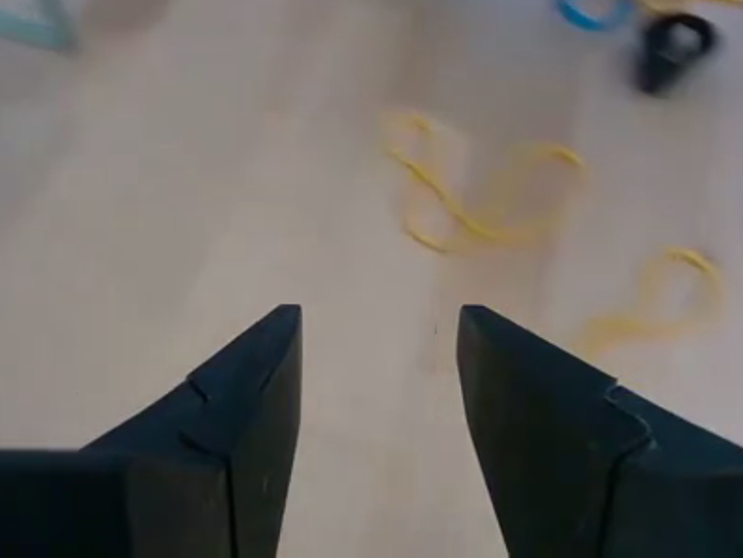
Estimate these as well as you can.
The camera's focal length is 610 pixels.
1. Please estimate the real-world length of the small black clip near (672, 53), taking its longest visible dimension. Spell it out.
five centimetres
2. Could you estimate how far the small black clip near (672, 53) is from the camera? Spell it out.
thirty-one centimetres
